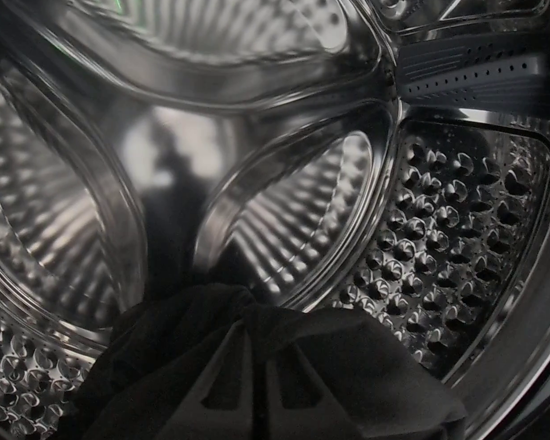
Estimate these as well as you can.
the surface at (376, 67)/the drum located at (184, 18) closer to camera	drum located at (184, 18)
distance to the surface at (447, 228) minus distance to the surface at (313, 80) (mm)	37
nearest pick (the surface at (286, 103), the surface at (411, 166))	surface at (286, 103)
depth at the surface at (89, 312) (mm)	188
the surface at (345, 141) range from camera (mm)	235
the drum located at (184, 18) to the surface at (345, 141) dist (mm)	190
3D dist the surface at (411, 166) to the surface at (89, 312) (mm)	398
